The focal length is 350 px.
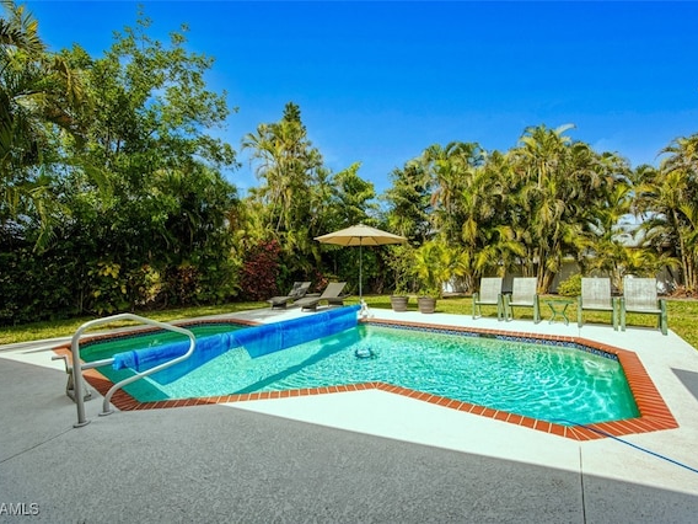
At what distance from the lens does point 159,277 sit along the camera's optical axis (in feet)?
42.2

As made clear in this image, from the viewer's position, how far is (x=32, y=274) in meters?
10.1

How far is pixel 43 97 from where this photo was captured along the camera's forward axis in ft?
24.5

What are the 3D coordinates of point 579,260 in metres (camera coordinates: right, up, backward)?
(10.62, 0.08, -16.35)

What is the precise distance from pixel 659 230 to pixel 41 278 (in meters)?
23.3

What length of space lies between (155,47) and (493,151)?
50.4 feet

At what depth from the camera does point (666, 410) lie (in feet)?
11.7

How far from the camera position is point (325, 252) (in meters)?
19.3

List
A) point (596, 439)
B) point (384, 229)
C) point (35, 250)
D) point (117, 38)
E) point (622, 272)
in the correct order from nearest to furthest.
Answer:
point (596, 439) → point (35, 250) → point (117, 38) → point (622, 272) → point (384, 229)

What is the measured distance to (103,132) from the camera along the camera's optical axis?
1123cm

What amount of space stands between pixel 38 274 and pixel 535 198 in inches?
756

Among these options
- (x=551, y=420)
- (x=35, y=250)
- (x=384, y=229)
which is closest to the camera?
(x=551, y=420)

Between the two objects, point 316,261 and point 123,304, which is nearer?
point 123,304

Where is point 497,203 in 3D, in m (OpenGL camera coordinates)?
(7.14, 2.81, -17.09)

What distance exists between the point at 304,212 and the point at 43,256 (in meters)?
10.7

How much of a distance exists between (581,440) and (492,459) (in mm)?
915

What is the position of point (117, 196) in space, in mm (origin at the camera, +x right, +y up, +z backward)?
(-7095, 2015, -10829)

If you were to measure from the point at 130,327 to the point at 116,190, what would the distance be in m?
4.43

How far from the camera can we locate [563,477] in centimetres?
242

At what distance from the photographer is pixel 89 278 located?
11.2 m

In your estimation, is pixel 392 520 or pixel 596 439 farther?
pixel 596 439

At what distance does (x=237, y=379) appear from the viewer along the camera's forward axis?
5920 mm
